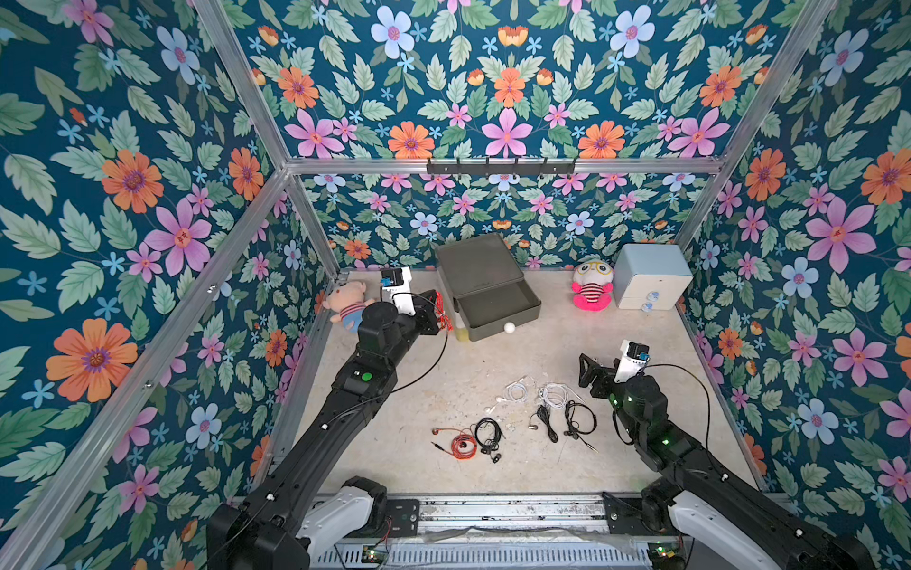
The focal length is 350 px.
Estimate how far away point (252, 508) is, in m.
0.40
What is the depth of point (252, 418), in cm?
85.7
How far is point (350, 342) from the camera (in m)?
1.04
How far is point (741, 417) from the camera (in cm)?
91.8
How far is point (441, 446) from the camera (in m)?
0.85
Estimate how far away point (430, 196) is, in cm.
104.3
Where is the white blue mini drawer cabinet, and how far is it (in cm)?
(646, 277), 100.6 cm
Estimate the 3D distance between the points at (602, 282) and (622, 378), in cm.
44.4
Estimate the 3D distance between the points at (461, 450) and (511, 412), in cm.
15.9
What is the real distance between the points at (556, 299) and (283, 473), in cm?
90.2
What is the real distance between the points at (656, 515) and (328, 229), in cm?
115.3
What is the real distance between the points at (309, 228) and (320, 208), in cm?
7.2
